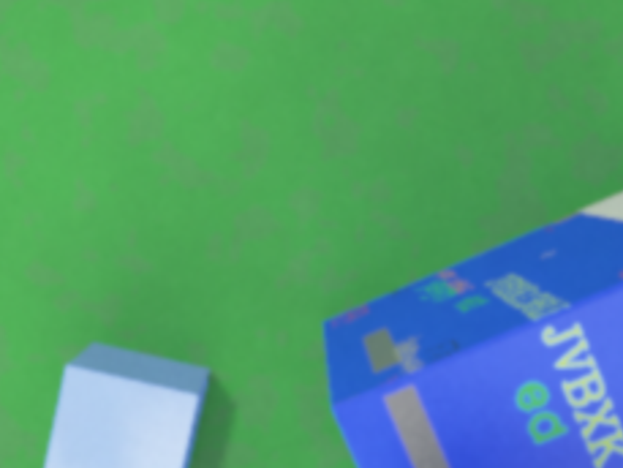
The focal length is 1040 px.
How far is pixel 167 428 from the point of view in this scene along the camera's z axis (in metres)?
0.227

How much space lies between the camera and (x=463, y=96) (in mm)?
252

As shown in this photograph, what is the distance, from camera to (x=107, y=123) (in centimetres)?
25.2

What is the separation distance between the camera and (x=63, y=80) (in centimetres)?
25.1

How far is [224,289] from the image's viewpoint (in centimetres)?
25.5

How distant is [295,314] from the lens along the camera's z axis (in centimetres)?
25.5

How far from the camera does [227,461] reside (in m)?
0.258

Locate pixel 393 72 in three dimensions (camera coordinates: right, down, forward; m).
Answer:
(0.020, -0.039, 0.251)

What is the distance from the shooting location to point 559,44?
0.823 feet

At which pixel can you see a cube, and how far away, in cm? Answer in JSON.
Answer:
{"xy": [123, 431], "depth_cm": 22.7}
